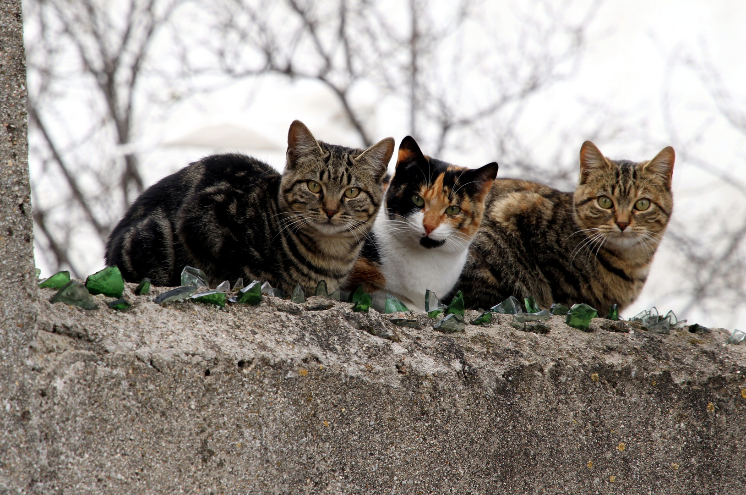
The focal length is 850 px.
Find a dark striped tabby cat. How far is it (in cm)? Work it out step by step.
Location: (256, 217)
Opposite edges: (108, 248), (381, 192)
Span in pixels = √((381 - 108)² + (248 - 192)²) = 279 px
Actual span ≈ 30.0 cm
Distance = focal length × actual span / span in pixels = 850 × 30.0 / 279 = 91.4 cm
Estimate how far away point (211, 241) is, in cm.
88.2
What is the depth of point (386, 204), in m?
0.999
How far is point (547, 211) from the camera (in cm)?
106.1
